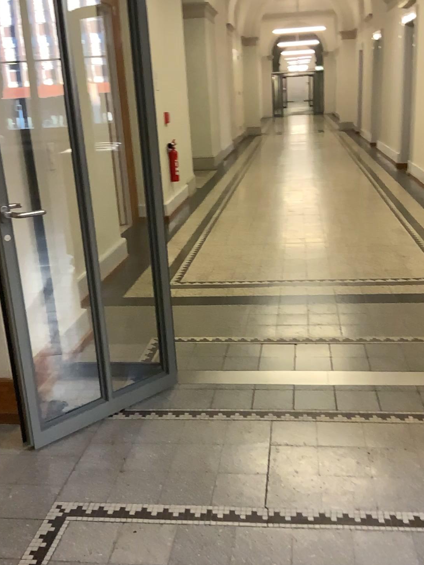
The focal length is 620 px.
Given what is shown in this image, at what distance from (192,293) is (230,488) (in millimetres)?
2332

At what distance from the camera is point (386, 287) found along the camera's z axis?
14.9ft

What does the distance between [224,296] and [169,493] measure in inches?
89.8

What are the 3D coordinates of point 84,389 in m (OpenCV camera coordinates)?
(-0.64, 0.54, 3.13)

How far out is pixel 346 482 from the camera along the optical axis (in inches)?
93.2

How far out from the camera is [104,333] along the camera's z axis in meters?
2.94

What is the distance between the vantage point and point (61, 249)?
3544 millimetres

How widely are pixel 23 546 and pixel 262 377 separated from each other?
150 cm

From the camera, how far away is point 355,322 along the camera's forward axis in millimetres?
3951

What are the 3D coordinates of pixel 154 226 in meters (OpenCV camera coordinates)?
(-0.27, -0.27, 2.95)

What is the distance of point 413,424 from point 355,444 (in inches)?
12.6

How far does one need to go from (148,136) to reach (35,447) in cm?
147

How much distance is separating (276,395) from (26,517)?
1.31 m

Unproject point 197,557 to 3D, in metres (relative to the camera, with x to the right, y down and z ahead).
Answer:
(-0.05, 0.90, 2.04)

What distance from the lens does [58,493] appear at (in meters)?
2.41

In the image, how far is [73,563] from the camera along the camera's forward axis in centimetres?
206

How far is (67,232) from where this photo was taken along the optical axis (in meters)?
3.54

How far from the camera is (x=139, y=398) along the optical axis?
3061 millimetres
